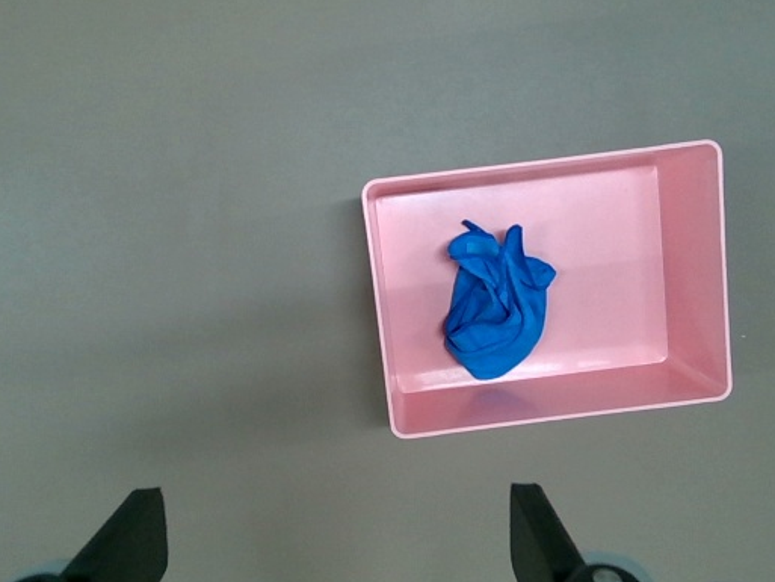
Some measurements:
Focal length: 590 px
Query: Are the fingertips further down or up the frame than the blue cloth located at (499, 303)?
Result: down
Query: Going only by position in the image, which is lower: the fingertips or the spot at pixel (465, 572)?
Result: the spot at pixel (465, 572)
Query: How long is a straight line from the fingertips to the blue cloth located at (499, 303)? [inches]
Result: 17.4 inches
